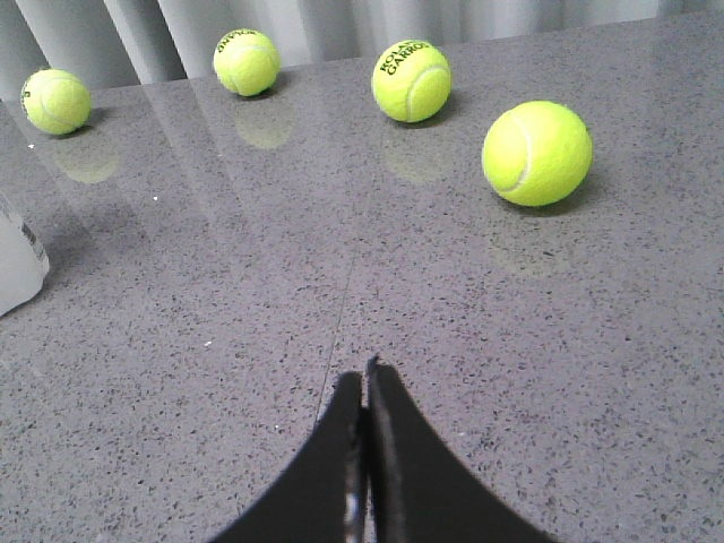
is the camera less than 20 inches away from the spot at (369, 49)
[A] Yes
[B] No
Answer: B
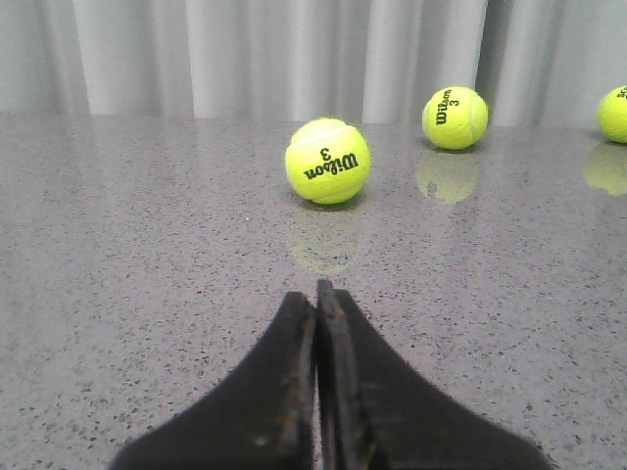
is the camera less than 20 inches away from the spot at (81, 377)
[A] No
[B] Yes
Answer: B
